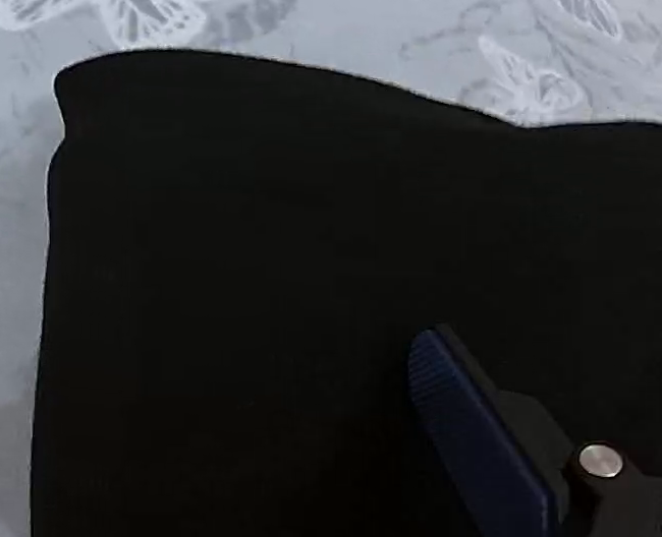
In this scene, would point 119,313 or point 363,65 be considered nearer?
point 119,313

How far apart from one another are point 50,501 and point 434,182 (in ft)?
0.434

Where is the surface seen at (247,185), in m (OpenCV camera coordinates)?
(-0.022, -0.022, 0.167)

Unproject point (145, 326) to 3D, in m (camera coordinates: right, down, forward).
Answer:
(-0.043, 0.014, 0.143)

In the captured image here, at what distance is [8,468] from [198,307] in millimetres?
67

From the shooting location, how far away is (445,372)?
0.402ft

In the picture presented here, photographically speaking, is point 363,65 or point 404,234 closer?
point 404,234

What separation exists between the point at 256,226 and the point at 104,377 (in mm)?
55

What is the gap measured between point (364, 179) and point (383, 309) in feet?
0.129

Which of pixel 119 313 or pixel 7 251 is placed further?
pixel 7 251

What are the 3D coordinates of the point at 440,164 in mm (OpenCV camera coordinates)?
(34, -30, 186)

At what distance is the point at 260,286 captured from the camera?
0.155 m

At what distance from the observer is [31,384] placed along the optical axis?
155mm

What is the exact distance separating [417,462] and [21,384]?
0.344ft

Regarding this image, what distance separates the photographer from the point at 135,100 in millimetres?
173

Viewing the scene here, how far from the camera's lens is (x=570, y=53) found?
28.8 centimetres

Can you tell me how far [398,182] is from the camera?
0.585 feet

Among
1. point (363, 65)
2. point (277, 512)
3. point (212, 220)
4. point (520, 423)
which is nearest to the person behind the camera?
point (520, 423)

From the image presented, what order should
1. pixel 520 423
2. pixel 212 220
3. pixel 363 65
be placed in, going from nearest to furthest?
pixel 520 423 → pixel 212 220 → pixel 363 65

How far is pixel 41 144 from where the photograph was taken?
0.633ft

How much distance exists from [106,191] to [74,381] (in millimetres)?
53

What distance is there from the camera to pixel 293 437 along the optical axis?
5.48 inches

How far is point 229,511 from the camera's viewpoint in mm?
129
